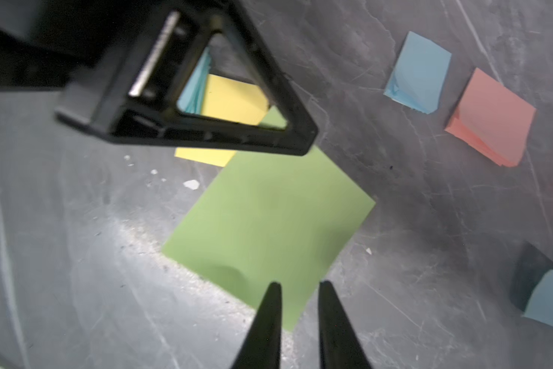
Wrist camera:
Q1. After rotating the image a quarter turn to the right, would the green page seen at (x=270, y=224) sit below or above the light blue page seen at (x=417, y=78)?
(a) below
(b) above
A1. (b) above

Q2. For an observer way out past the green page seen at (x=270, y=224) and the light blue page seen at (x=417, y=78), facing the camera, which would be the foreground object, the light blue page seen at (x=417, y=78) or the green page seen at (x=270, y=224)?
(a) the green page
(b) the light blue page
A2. (b) the light blue page

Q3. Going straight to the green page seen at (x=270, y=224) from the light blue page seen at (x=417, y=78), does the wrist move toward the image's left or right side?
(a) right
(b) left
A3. (b) left

